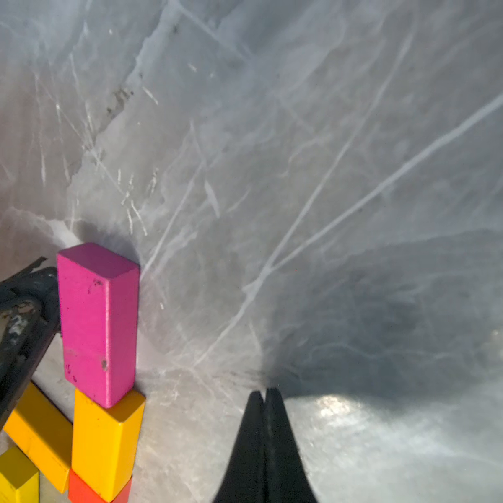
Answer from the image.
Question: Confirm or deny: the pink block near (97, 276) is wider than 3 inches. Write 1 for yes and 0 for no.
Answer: 0

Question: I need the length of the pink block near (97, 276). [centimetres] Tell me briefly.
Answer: In real life, the pink block near (97, 276) is about 6.6 centimetres long.

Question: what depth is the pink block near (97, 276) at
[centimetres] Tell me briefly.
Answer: In camera coordinates, the pink block near (97, 276) has a depth of 10.4 centimetres.

